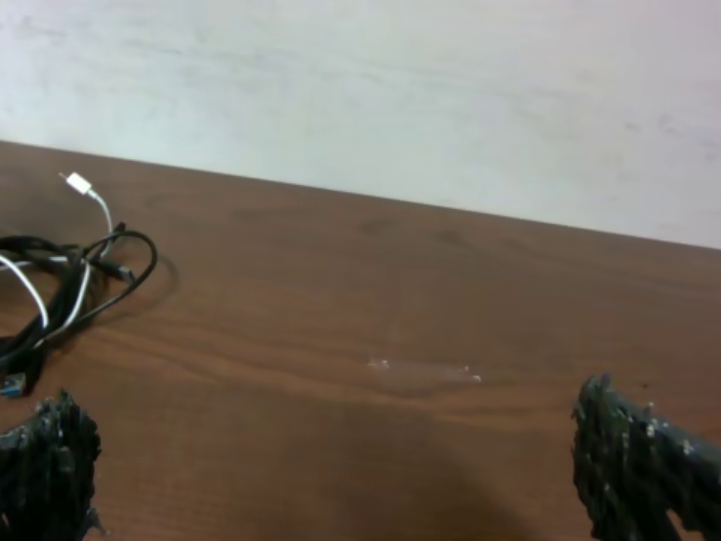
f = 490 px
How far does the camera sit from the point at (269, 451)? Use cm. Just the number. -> 28.2
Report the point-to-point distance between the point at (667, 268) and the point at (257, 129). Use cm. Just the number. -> 48.8
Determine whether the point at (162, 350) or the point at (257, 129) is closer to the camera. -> point at (162, 350)
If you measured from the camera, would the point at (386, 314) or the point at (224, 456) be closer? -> point at (224, 456)
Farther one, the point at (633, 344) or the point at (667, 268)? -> point at (667, 268)
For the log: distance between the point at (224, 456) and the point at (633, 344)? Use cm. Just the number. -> 34.3
